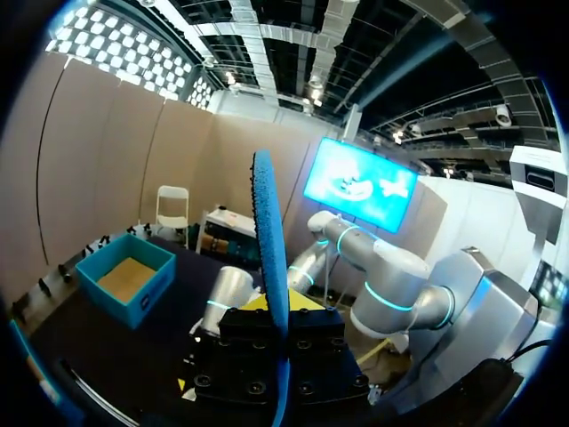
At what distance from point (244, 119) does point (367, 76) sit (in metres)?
3.76

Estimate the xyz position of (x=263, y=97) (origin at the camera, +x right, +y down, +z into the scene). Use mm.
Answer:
(-729, -4503, 5971)

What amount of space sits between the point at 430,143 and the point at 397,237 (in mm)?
5464

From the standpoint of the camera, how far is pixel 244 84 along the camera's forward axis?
18.395 ft

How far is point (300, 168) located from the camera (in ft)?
7.20

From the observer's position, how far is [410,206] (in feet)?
6.50

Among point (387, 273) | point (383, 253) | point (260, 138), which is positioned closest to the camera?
point (387, 273)

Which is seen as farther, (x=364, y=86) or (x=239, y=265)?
(x=364, y=86)

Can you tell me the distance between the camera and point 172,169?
217.1 centimetres

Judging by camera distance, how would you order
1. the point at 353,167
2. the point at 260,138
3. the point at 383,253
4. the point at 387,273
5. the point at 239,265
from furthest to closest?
the point at 260,138 → the point at 239,265 → the point at 353,167 → the point at 383,253 → the point at 387,273

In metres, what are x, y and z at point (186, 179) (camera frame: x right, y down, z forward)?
(-1.378, -0.551, 2.387)

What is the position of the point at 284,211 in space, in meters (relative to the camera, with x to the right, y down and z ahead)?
(0.022, -0.082, 2.322)

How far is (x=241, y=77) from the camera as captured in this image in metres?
5.24

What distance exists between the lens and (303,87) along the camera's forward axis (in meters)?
5.11

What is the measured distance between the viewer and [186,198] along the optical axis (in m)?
2.23

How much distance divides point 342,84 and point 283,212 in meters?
4.88

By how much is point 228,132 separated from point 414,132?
236.60 inches

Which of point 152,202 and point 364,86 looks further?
point 364,86

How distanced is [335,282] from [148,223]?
2747mm

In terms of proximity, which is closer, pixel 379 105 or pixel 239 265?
pixel 239 265

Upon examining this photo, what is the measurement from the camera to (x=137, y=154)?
1.65m

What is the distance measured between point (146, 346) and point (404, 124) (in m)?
7.29

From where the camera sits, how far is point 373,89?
3481 millimetres
